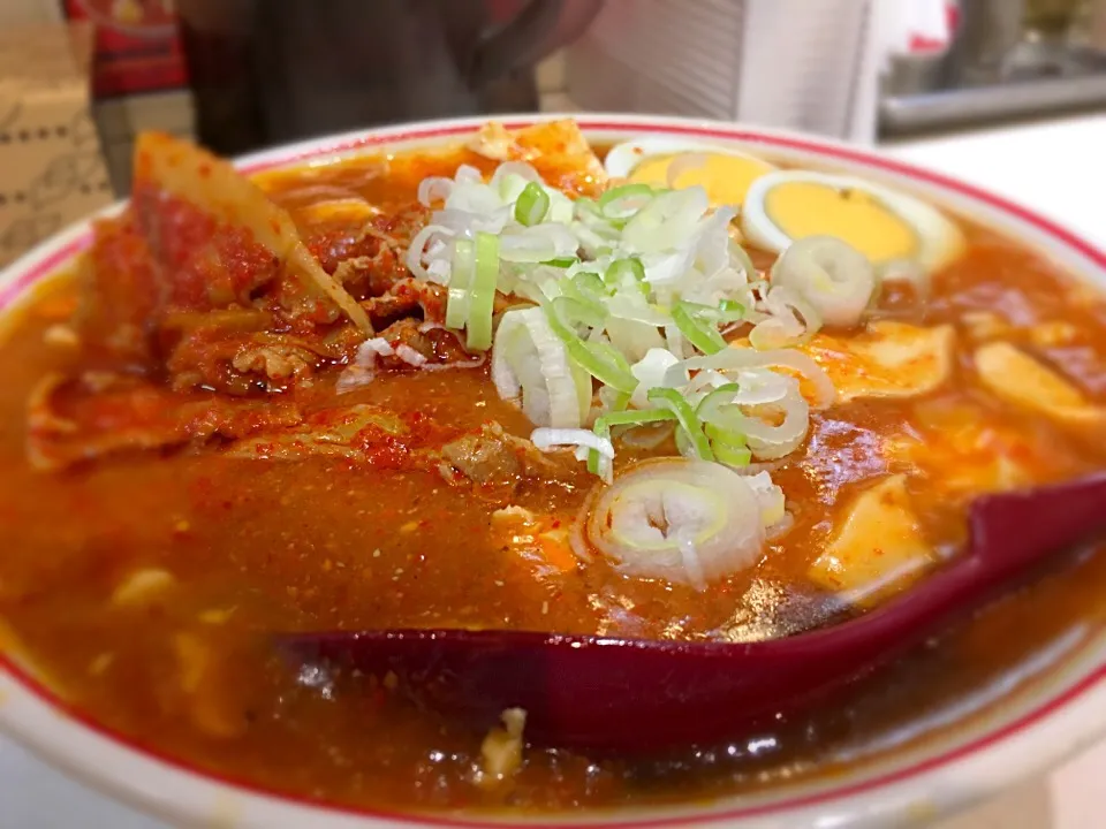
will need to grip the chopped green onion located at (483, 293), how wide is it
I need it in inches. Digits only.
0.2

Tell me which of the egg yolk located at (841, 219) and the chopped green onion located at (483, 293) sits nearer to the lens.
chopped green onion

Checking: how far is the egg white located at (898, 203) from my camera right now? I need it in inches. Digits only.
12.3

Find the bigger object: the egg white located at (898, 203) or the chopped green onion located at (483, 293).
egg white

